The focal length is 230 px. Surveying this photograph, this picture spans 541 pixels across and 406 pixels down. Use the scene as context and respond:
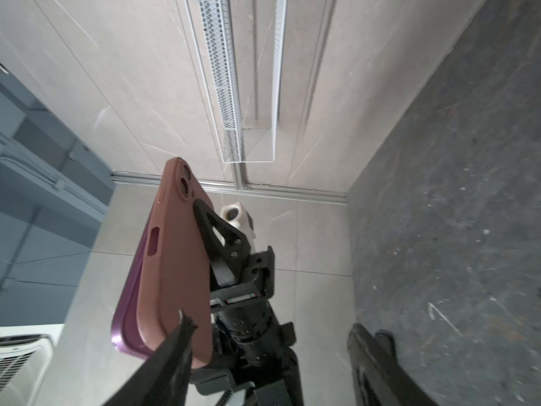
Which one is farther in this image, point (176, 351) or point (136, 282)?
point (136, 282)

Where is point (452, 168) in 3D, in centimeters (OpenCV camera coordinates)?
(29.1, -5.1, 36.3)

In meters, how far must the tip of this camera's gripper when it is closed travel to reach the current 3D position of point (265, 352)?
0.186

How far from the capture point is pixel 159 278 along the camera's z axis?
127 millimetres

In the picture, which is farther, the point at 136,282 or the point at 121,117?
the point at 121,117

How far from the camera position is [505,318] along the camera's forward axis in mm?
266

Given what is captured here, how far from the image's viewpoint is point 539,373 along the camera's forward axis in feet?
0.756

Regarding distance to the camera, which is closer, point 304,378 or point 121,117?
point 121,117

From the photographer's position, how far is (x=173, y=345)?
73mm

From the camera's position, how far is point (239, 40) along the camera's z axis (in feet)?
1.437

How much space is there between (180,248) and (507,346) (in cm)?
37.3

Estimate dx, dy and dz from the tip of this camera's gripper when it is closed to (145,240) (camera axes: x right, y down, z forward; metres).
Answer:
(-0.077, -0.029, 0.049)

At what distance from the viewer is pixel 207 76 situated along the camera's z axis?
51.0 centimetres

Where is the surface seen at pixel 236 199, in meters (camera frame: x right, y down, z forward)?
(-0.138, -0.014, 0.920)

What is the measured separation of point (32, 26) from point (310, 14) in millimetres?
531

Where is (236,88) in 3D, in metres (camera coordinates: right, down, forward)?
(-0.073, -0.226, 0.481)

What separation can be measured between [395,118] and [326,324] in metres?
0.619

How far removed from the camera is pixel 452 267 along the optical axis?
346 mm

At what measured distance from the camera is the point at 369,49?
430mm

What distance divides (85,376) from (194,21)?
37.11 inches

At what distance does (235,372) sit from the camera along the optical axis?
260 millimetres

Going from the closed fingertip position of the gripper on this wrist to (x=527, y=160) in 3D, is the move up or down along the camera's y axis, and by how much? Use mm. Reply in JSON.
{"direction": "up", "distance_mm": 96}

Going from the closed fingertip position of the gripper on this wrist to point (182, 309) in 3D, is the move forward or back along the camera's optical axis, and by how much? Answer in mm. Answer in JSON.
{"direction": "forward", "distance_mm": 48}

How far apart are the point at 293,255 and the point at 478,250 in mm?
584

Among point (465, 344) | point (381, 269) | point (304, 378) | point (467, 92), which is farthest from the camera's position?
point (304, 378)

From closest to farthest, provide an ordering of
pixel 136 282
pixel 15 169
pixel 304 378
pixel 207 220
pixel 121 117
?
pixel 136 282 < pixel 207 220 < pixel 121 117 < pixel 304 378 < pixel 15 169

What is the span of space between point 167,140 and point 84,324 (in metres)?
0.620
